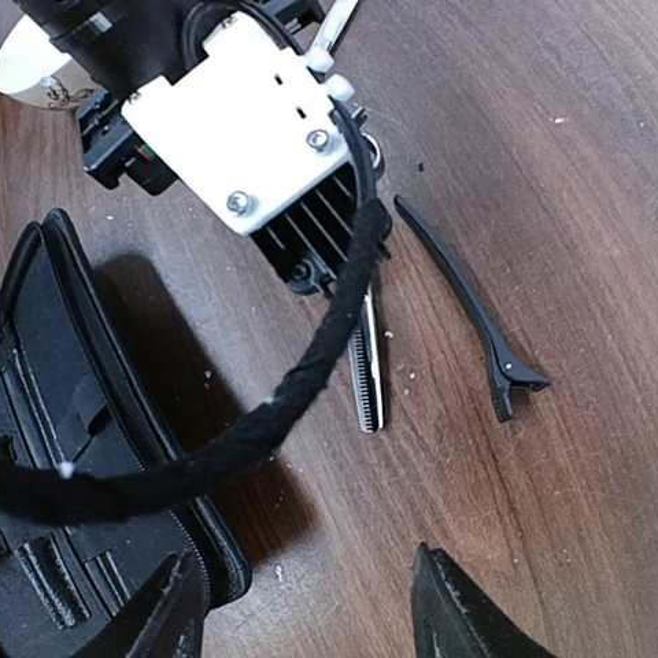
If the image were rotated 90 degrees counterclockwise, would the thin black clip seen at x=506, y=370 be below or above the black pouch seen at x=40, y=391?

Above.

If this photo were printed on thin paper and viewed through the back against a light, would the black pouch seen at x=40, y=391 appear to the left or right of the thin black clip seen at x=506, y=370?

Right.

